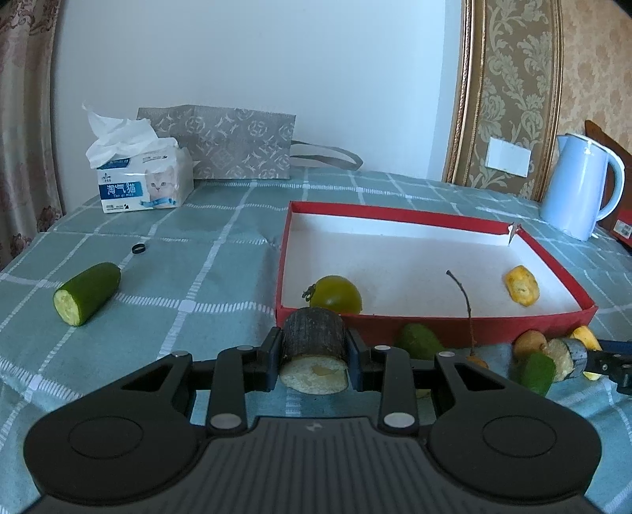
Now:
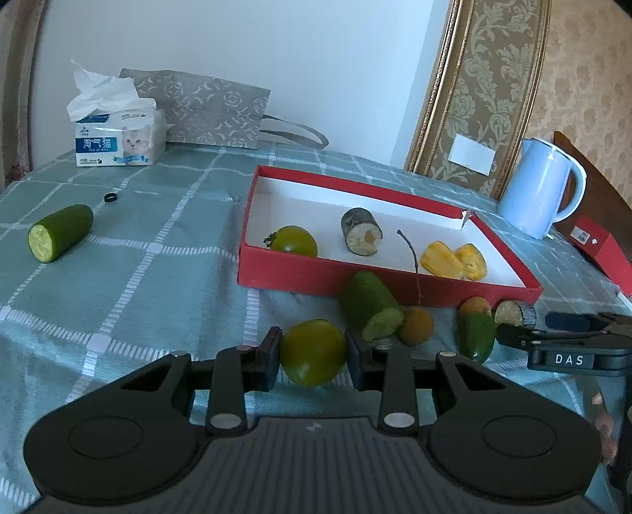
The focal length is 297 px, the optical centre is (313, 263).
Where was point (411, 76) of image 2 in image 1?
[437, 82]
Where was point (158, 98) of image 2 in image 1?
[181, 135]
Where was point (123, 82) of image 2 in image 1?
[139, 124]
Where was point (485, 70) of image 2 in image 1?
[509, 67]
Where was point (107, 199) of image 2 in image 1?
[135, 250]
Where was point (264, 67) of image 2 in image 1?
[286, 90]
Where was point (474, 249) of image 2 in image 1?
[525, 271]
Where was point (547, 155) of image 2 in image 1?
[584, 151]
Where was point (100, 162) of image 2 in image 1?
[126, 208]
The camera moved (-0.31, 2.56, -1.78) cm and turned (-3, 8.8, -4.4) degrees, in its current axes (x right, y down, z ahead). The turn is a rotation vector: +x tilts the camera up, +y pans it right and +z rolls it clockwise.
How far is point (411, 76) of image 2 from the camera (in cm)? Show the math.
In image 1: (437, 82)
Lens distortion: too large to triangulate
Depth ≈ 70.1 cm
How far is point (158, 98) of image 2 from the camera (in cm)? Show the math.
In image 1: (181, 135)
Lens distortion: too large to triangulate
Depth ≈ 39.7 cm
